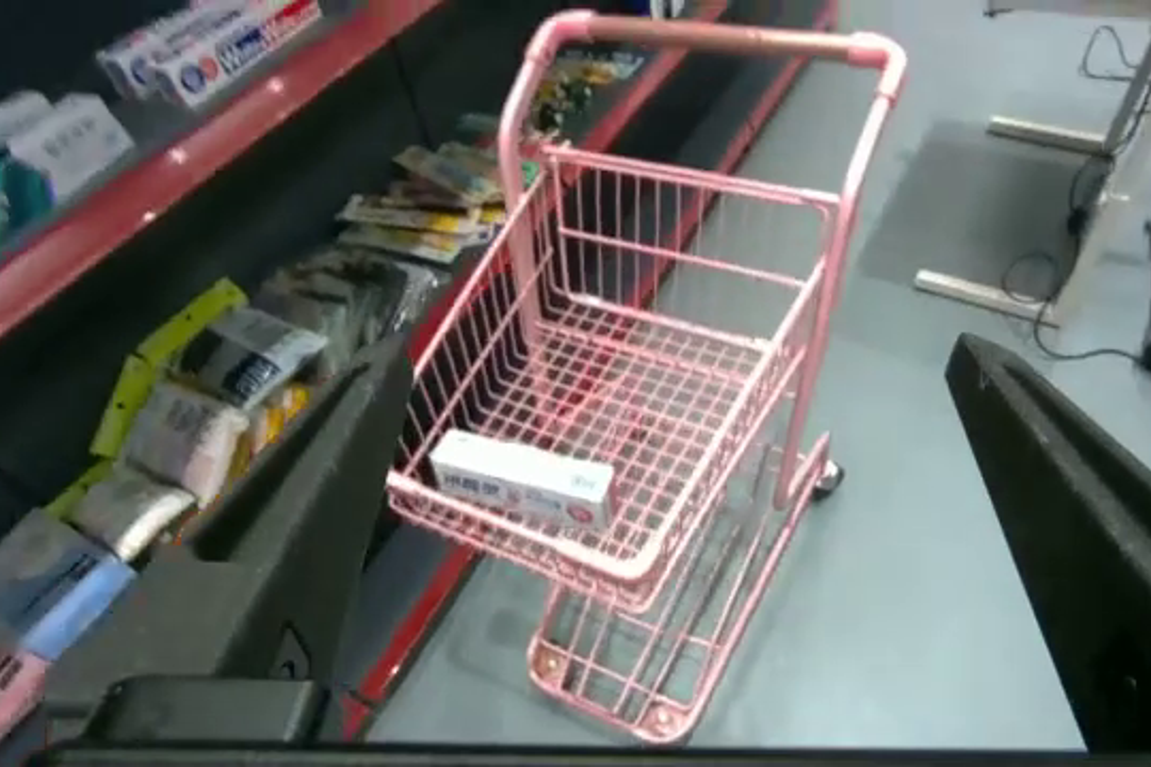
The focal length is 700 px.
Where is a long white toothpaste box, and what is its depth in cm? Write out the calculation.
Position in the image: (504, 476)
Edges: (432, 459), (610, 500)
Apparent size = √((610 - 432)² + (500 - 459)²) = 183 px
Physical size ≈ 18.7 cm
Distance from the camera = focal length · physical size / apparent size = 700 · 18.7 / 183 = 71.5 cm
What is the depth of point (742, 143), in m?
1.879
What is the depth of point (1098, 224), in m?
1.311
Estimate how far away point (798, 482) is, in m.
1.214
